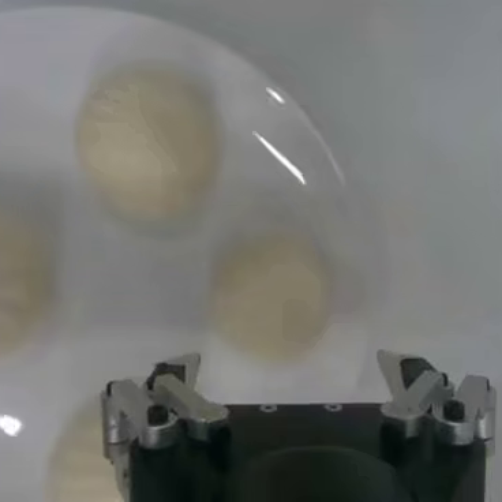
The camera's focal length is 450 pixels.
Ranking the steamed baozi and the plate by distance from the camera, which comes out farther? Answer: the plate
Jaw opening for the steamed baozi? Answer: approximately 8.1 centimeters
